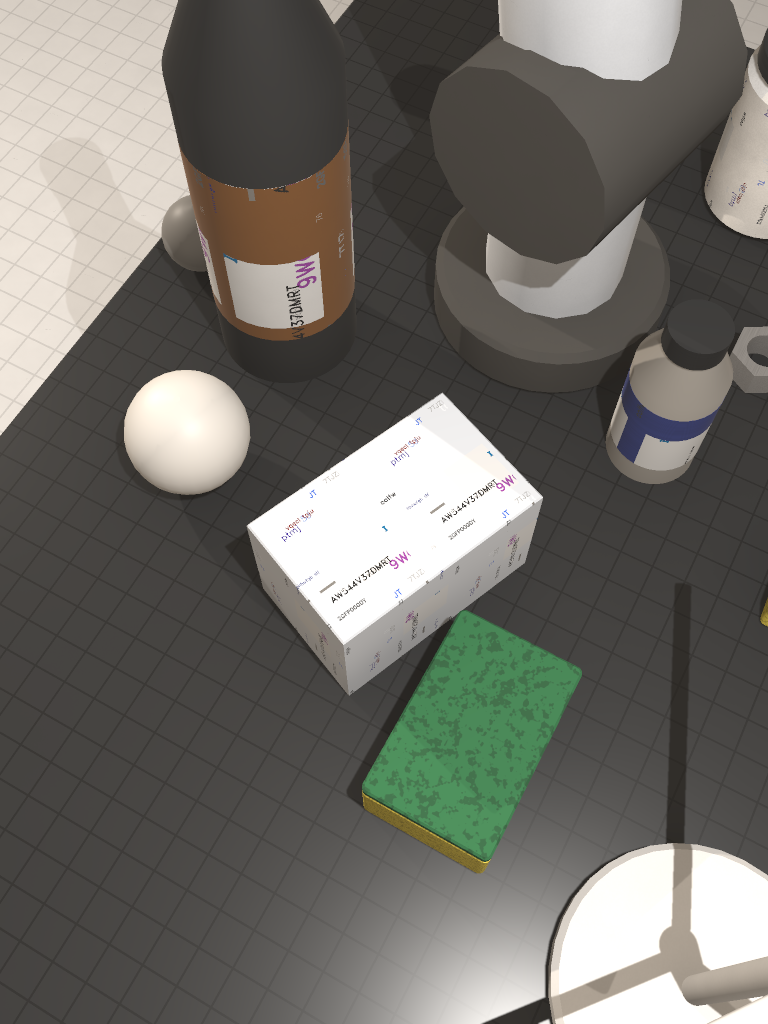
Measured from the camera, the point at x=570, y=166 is 44.7 cm away.
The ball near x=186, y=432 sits 51.5 cm from the camera.
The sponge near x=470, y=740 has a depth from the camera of 46.7 cm.
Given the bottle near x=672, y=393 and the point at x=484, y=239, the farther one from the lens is the point at x=484, y=239.
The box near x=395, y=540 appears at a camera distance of 47.2 cm.
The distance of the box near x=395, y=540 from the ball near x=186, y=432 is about 11.9 cm.
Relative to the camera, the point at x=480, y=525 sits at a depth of 47.5 cm.
